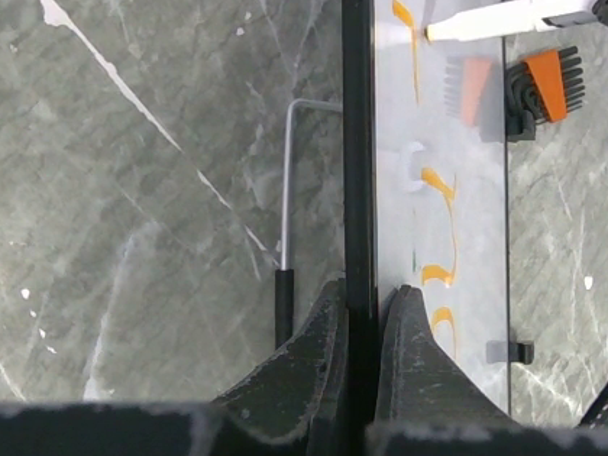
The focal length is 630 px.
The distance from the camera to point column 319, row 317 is 11.8cm.
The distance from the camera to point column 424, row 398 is 8.1cm.
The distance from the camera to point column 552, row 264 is 43.5cm.
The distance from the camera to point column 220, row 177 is 35.2cm.
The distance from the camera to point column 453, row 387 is 8.5cm.
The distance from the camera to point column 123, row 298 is 33.4cm.
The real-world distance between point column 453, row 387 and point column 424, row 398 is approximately 0.6cm.
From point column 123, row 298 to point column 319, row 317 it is 23.5cm.
